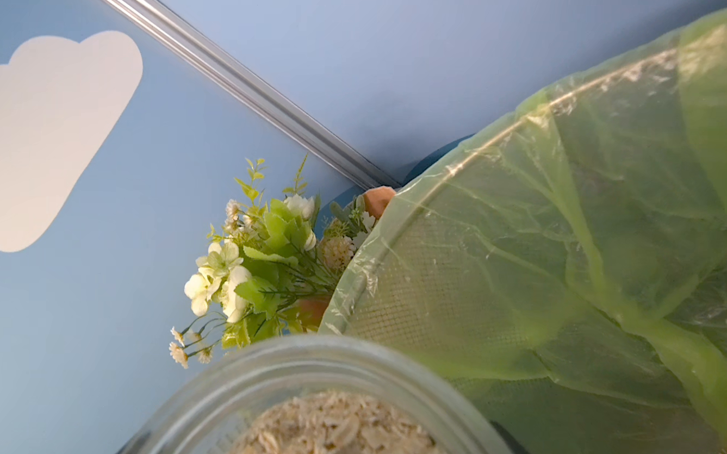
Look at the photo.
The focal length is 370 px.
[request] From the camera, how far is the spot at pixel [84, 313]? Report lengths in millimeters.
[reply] 426 mm.
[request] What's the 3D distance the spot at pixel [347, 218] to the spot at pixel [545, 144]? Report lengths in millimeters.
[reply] 305 mm.
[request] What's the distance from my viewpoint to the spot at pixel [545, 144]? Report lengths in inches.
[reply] 7.0 in.
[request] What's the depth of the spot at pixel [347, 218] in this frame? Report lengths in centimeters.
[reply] 46.3 cm.
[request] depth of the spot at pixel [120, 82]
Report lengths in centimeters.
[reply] 46.0 cm.
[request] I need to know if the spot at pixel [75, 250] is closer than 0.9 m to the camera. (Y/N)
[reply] Y.
